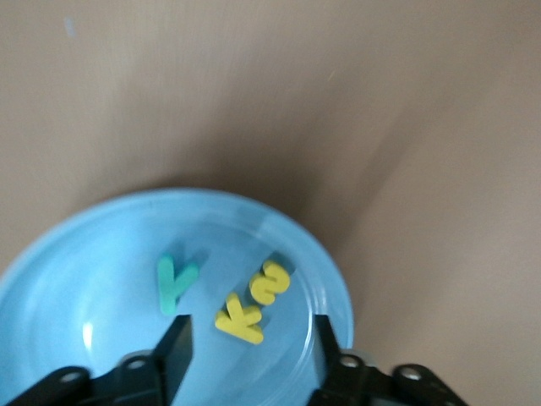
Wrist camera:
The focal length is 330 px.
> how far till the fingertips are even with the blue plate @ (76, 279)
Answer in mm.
12 mm.
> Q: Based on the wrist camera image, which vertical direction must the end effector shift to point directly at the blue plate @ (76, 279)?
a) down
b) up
b
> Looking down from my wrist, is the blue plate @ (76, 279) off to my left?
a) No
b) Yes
b
